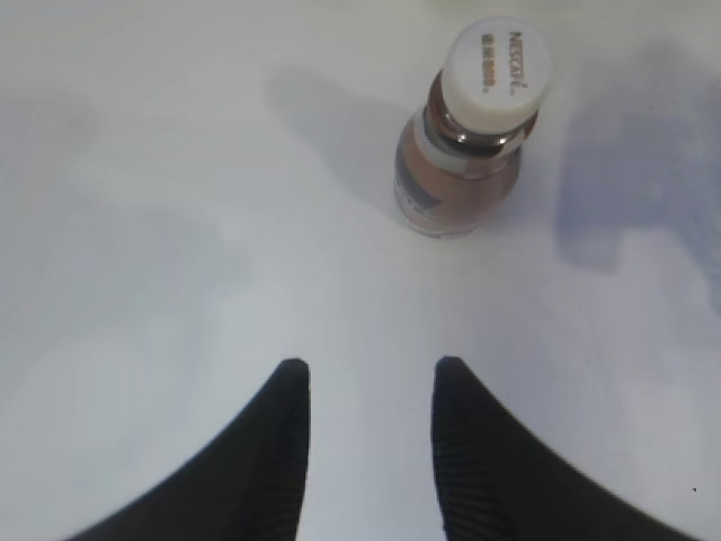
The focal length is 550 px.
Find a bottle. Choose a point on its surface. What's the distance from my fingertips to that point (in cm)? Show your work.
Where the fingertips would meet: pixel (371, 398), depth ≈ 12.0 cm
Bottle: pixel (459, 145), depth ≈ 19.4 cm
Forward = object depth - fingertip depth = 19.4 - 12.0 = 7.4 cm
Right of the fingertips ≈ 3.2 cm
Down from the fingertips ≈ -6.9 cm
Straight-line distance = sqrt(forward^2 + right^2 + down^2) = sqrt(7.4^2 + 3.2^2 + (-6.9)^2) = 10.6 cm
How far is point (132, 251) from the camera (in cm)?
33.2
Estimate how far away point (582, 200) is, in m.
0.324
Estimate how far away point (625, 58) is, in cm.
33.4
